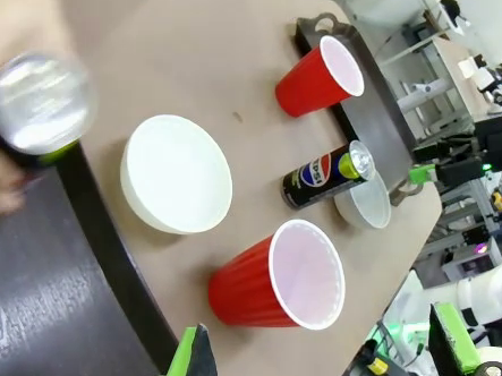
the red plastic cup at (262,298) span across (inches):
4.7
